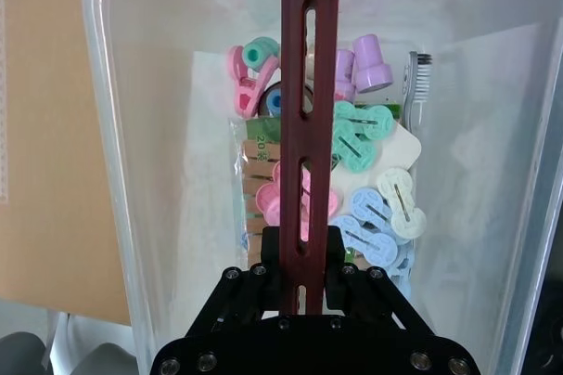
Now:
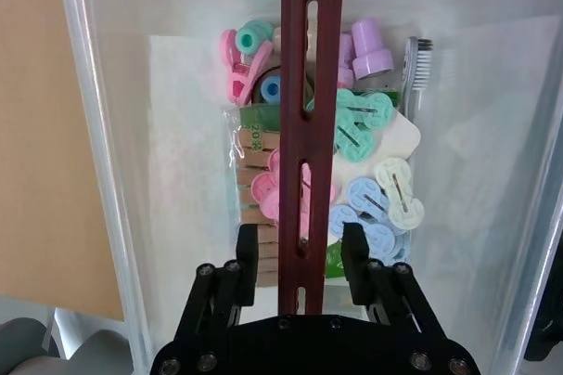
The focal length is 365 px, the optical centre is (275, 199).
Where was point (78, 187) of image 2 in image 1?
[106, 186]
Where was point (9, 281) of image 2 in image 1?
[22, 286]
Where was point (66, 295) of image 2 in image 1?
[78, 300]
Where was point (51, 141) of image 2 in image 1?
[86, 142]
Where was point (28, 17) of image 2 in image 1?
[82, 32]
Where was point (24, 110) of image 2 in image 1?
[65, 114]
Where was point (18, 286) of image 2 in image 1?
[29, 291]
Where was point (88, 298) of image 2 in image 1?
[101, 302]
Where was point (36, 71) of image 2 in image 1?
[82, 79]
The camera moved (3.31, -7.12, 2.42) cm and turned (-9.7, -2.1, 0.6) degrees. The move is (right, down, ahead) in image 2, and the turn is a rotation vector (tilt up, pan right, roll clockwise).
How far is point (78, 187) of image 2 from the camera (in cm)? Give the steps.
Match in image 1: (106, 186)
Lens distortion: small
Corrected for the turn = (106, 186) rotated by (9.7, 2.1, -0.6) degrees = (118, 126)
Disparity in y = 126 − 187 = -61 px
Pixels from centre = 126 − 199 = -73 px
Depth = (focal length × move down − pixels from centre × move ahead) ÷ disparity = (365 × (-7.12) − (-73) × 2.42) ÷ (-61) = (-2598.8 − (-176.66)) ÷ (-61) = -2422.14 ÷ (-61) = 39.7 cm
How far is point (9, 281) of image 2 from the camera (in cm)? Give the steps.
Match in image 1: (22, 286)
Lens distortion: small
Corrected for the turn = (22, 286) rotated by (9.7, 2.1, -0.6) degrees = (48, 224)
Disparity in y = 224 − 281 = -57 px
Pixels from centre = 224 − 199 = 25 px
Depth = (focal length × move down − pixels from centre × move ahead) ÷ disparity = (365 × (-7.12) − 25 × 2.42) ÷ (-57) = (-2598.8 − 60.5) ÷ (-57) = -2659.3 ÷ (-57) = 46.7 cm
